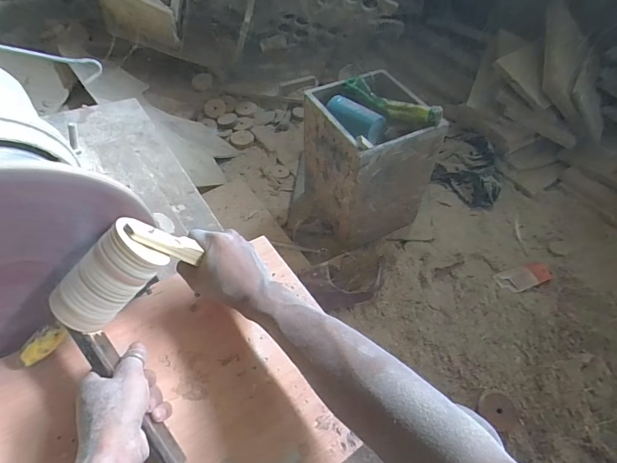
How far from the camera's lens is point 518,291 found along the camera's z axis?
2.836ft

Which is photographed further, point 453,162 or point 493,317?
point 453,162

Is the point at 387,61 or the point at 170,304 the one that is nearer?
the point at 170,304

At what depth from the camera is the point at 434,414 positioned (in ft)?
0.870

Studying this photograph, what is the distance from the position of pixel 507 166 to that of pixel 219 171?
894mm

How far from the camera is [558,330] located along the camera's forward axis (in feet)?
2.663

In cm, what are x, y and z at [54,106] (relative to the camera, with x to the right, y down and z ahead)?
(-75.6, -37.3, 109.9)

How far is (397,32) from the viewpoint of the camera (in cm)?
170.5

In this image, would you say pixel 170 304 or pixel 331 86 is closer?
pixel 170 304

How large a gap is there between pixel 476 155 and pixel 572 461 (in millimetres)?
886

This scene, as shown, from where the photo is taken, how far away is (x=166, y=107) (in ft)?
3.973

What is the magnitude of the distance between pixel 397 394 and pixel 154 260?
0.826 ft

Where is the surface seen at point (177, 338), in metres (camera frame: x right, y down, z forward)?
(-0.157, 0.129, 0.442)

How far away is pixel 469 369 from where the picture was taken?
29.07 inches

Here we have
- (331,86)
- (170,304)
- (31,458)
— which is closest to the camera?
(31,458)

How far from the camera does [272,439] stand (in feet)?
1.256

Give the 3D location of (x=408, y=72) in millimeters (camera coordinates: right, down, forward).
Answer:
(423, -669, 1557)

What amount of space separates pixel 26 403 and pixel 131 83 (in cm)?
111.1

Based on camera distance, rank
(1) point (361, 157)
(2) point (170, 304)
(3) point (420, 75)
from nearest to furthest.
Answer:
(2) point (170, 304) < (1) point (361, 157) < (3) point (420, 75)

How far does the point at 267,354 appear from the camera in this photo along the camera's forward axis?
441 millimetres

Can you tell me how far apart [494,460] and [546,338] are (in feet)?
2.288

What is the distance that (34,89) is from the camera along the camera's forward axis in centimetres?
114.0

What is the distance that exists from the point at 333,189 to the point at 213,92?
31.08 inches
